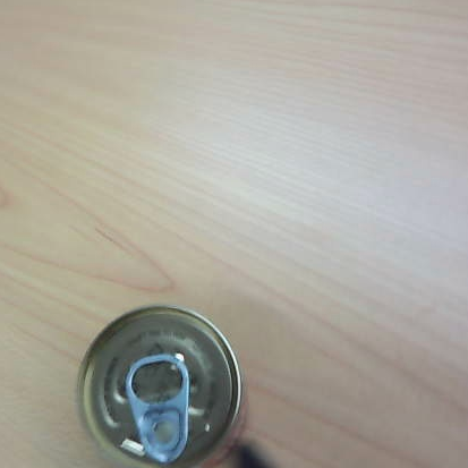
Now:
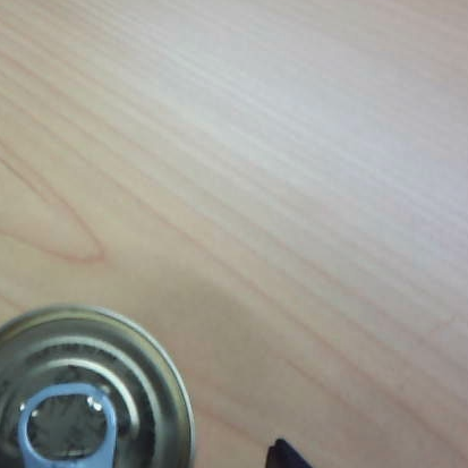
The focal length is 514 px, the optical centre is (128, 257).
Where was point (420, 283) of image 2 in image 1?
[407, 283]
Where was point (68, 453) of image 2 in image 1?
[159, 399]
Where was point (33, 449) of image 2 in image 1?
[136, 397]
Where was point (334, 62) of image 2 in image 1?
[326, 138]
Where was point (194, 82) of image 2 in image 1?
[227, 163]
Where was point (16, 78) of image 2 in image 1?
[104, 175]
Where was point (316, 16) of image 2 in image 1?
[310, 109]
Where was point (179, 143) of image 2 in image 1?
[220, 205]
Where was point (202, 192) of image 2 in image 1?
[240, 236]
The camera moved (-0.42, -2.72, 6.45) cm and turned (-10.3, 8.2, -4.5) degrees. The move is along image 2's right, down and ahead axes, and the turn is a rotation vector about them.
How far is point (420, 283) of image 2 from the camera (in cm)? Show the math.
Same point in image 1: (407, 283)
Lens distortion: small
Without the rotation = (407, 283) rotated by (10.3, -8.2, 4.5) degrees = (320, 209)
Disparity in x = 320 - 420 = -100 px
Pixels from centre = 320 - 128 = 192 px
Depth = (focal length * move right - pixels from centre * move ahead) / disparity = (514 * (-0.42) - 192 * 6.45) / (-100) = (-215.88 - 1238.4) / (-100) = -1454.28 / (-100) = 14.5 cm
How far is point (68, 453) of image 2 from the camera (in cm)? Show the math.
Same point in image 1: (159, 399)
Lens distortion: small
Without the rotation = (159, 399) rotated by (10.3, -8.2, 4.5) degrees = (78, 303)
Disparity in y = 303 - 453 = -150 px
Pixels from centre = 303 - 257 = 46 px
Depth = (focal length * move down - pixels from centre * move ahead) / disparity = (514 * (-2.72) - 46 * 6.45) / (-150) = (-1398.08 - 296.7) / (-150) = -1694.78 / (-150) = 11.3 cm
